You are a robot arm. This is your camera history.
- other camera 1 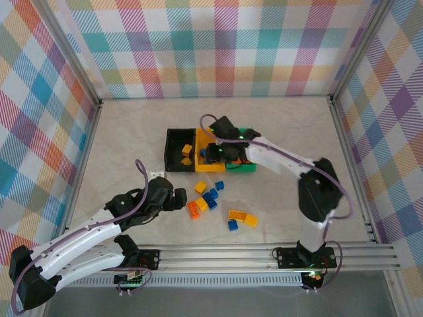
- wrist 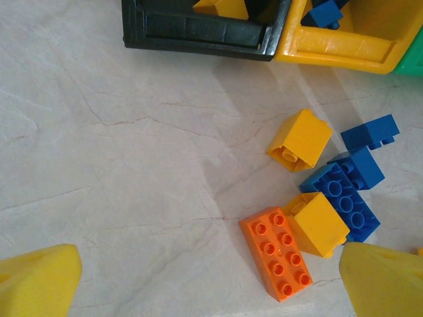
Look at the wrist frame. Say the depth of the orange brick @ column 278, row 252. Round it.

8 inches

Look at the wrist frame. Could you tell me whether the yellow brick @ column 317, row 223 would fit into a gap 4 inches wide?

yes

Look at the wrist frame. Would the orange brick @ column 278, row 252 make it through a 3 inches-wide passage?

yes

